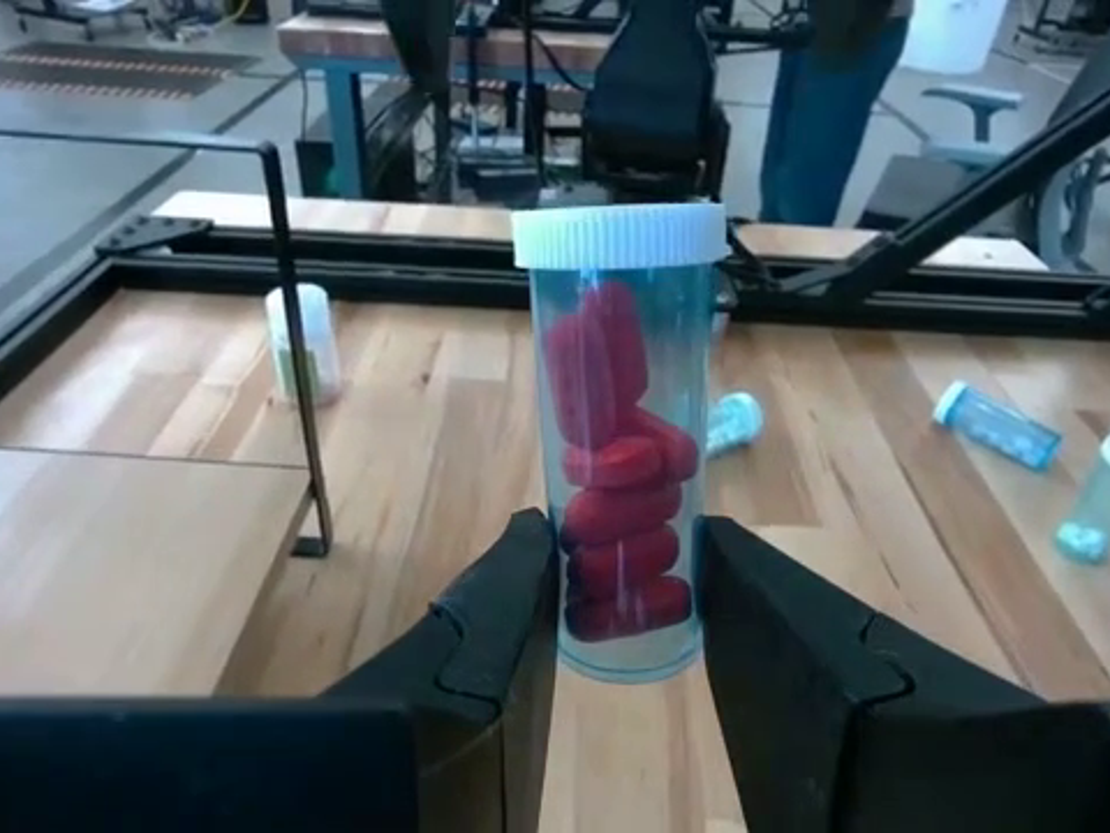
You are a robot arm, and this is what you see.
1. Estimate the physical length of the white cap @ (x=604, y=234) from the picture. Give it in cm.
2.5 cm
